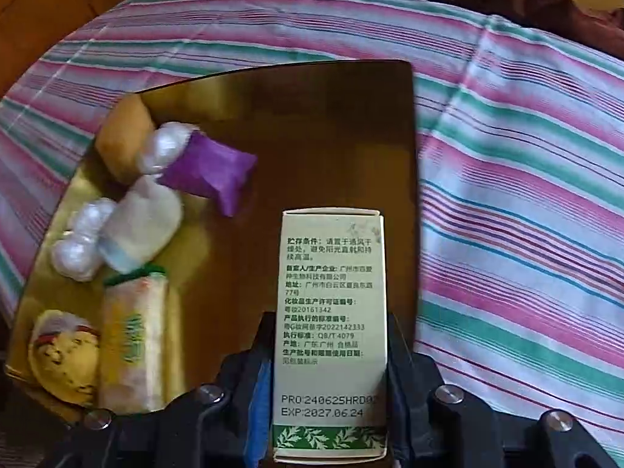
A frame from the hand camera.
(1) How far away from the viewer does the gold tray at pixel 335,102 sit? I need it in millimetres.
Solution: 294 millimeters
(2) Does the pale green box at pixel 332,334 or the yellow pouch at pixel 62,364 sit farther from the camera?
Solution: the yellow pouch
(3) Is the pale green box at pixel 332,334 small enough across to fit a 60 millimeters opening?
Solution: yes
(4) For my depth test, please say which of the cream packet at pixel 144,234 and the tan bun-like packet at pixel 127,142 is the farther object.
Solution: the tan bun-like packet
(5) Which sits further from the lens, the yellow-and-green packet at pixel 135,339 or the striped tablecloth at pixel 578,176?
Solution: the striped tablecloth
